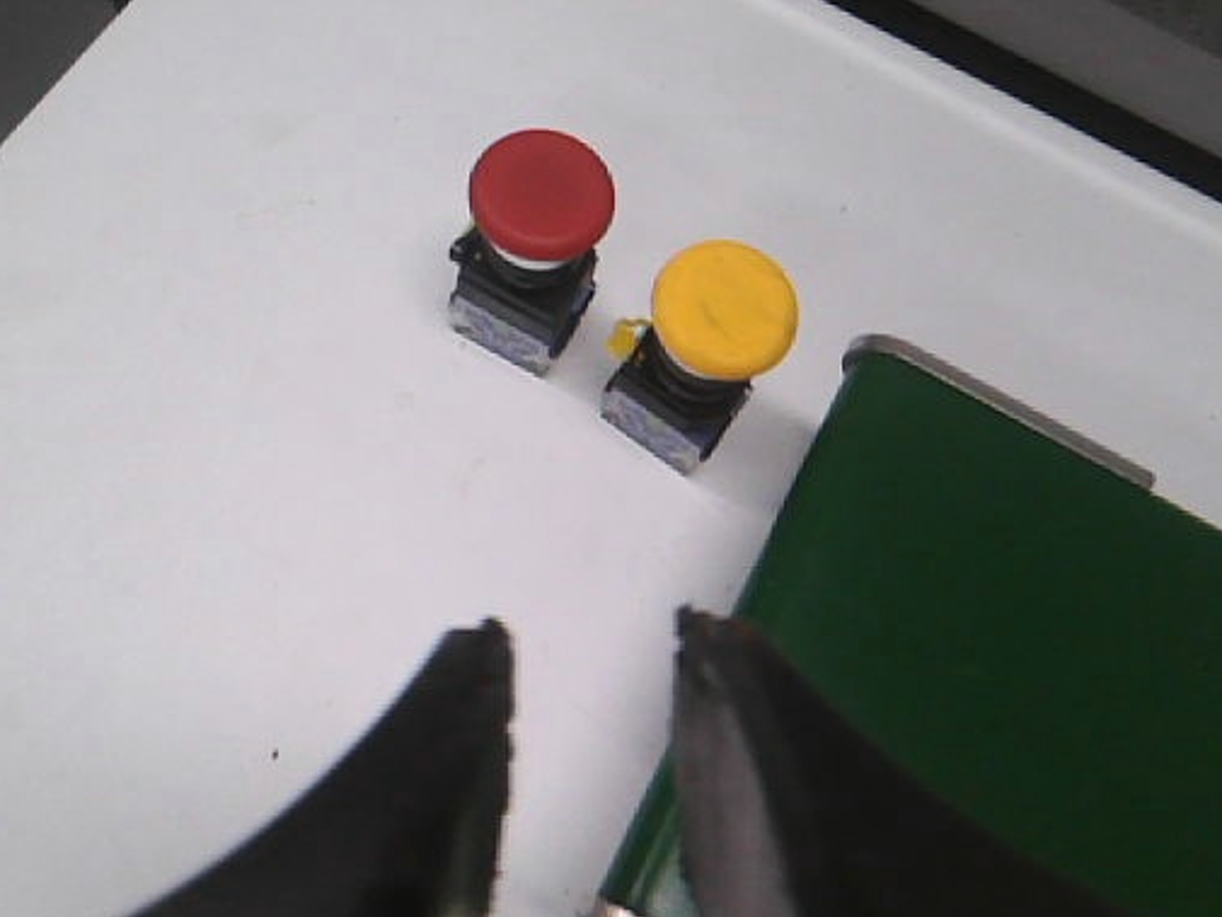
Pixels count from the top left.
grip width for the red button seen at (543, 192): 4 centimeters
